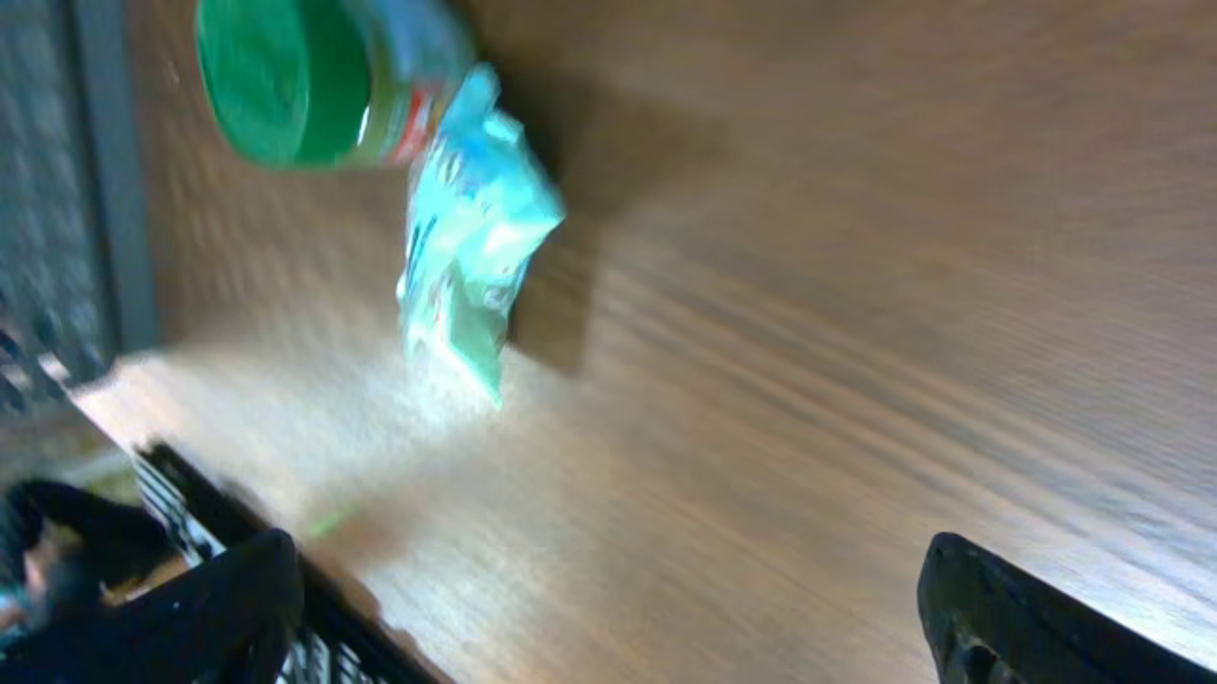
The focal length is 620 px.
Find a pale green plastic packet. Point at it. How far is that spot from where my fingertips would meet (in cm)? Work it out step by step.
Where the fingertips would meet: pixel (601, 566), depth ≈ 9.5 cm
Pale green plastic packet: pixel (483, 211), depth ≈ 23.0 cm
Ahead = object depth − fingertip depth = 23.0 − 9.5 = 13.5 cm
Right of the fingertips ≈ -4.4 cm
Down from the fingertips ≈ -8.3 cm
Total distance = √(ahead² + right² + down²) = √(13.5² + (-4.4)² + (-8.3)²) = 16.4 cm
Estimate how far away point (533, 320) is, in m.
0.29
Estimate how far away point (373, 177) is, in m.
0.32
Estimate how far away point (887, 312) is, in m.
0.20
